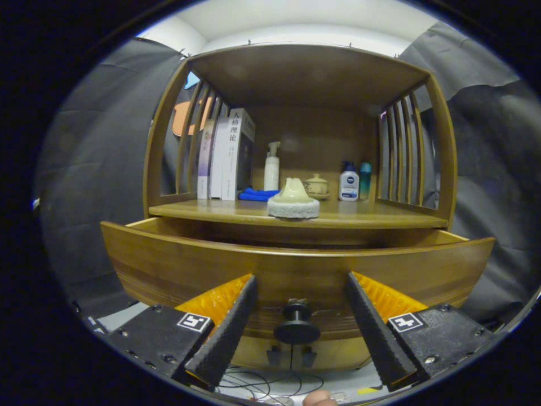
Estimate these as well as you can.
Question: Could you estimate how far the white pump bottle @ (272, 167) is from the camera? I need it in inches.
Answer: 20.9 in.

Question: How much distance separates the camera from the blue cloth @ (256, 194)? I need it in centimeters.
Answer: 44.6 cm.

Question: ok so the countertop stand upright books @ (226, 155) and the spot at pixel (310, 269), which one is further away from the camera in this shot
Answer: The countertop stand upright books @ (226, 155).

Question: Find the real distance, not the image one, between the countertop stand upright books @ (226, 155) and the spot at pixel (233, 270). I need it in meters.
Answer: 0.353 m.

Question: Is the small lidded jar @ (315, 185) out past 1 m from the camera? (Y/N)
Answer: N.

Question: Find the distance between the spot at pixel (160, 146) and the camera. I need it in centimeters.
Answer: 28.0 cm.

